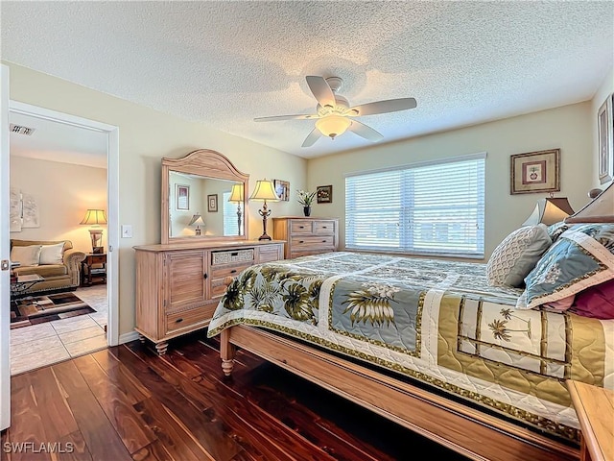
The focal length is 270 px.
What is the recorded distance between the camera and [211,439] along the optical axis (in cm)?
145

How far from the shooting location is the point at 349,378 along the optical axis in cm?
150

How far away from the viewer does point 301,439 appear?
1.46 metres

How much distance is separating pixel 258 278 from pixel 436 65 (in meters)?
2.08

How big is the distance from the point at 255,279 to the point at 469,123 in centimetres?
307

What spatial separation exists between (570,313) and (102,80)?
11.1 feet

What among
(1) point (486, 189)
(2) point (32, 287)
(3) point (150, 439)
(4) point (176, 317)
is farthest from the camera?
(2) point (32, 287)

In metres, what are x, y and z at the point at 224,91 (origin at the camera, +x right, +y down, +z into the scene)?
(-0.75, -1.26, 2.46)

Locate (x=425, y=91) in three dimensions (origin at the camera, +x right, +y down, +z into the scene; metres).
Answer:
(1.07, -1.25, 2.45)

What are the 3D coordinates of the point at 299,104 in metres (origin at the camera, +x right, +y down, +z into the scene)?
(-0.07, -1.24, 2.67)

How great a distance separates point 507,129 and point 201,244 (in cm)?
363

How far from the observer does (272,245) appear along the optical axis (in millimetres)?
3521

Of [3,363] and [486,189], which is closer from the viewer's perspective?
[3,363]

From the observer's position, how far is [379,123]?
3189 millimetres

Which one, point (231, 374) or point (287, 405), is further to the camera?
point (231, 374)

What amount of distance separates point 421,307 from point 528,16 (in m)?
1.77

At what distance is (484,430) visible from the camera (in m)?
1.12

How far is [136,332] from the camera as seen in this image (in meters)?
2.71

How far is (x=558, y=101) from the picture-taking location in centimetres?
265

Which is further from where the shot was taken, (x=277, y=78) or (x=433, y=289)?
(x=277, y=78)

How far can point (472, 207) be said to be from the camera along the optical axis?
3.35 meters

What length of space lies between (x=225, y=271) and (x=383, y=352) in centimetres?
199

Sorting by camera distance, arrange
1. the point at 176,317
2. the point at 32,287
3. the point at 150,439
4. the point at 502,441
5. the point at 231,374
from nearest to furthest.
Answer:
1. the point at 502,441
2. the point at 150,439
3. the point at 231,374
4. the point at 176,317
5. the point at 32,287
